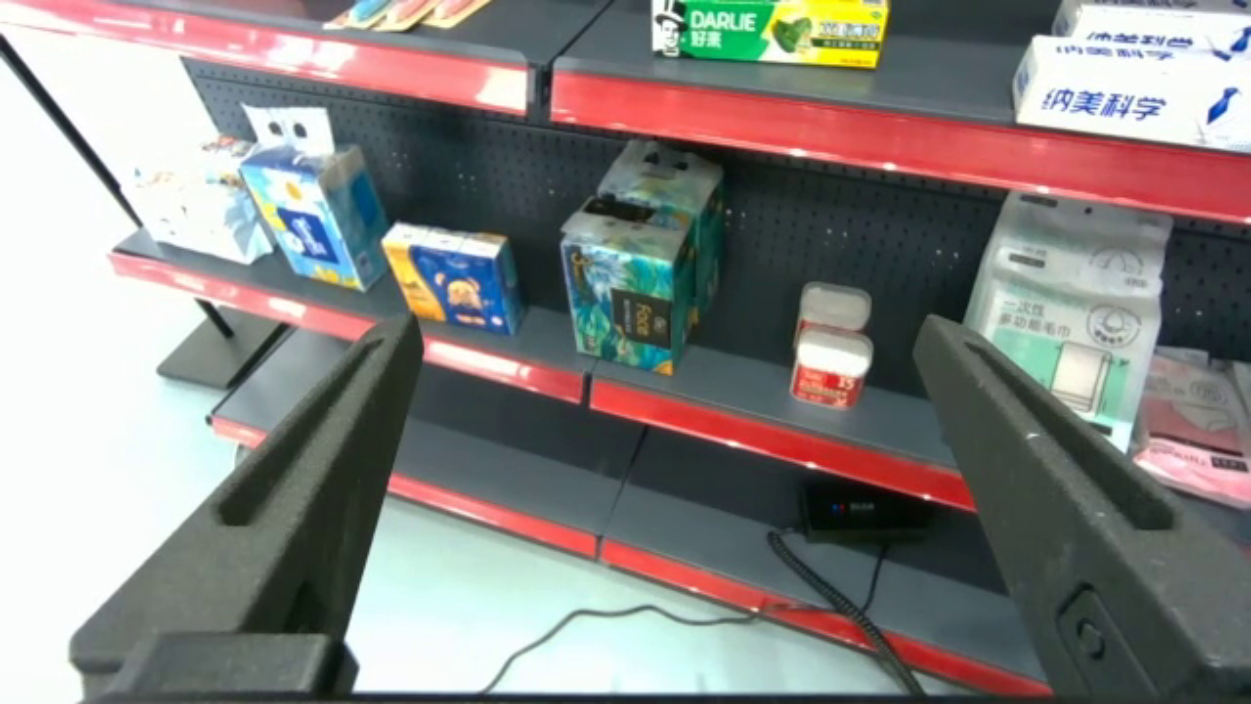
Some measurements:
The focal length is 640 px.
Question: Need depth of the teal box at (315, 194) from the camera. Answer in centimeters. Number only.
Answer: 80.3

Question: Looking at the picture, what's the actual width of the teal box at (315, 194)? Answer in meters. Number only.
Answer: 0.153

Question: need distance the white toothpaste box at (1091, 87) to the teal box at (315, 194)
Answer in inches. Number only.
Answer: 31.5

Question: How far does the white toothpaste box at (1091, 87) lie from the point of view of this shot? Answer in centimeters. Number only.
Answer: 42.1

